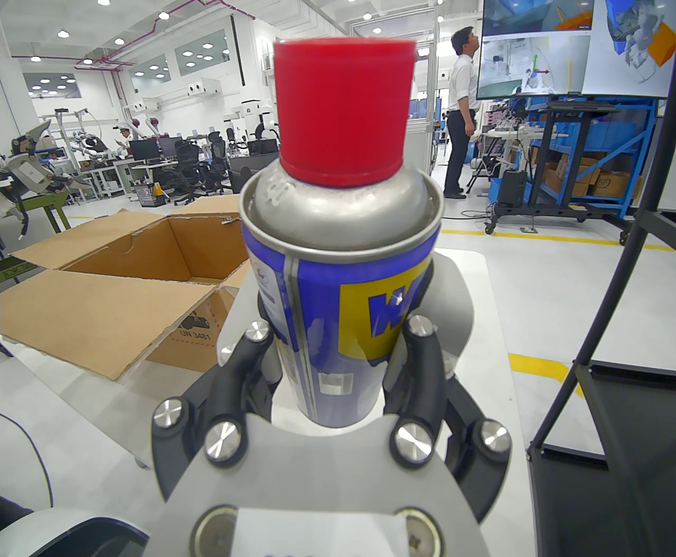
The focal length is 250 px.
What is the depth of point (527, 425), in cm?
80.6
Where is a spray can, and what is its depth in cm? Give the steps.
Location: (341, 227)
Edges: (243, 232), (438, 232)
Apparent size = 438 - 243 = 195 px
Physical size ~ 5.6 cm
Depth = focal length * physical size / apparent size = 250 * 5.6 / 195 = 7.2 cm
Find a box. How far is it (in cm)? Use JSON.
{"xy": [130, 287], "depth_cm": 27.5}
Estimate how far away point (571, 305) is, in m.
1.28
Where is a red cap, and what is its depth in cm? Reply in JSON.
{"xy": [344, 93], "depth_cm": 5.3}
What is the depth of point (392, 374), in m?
0.10
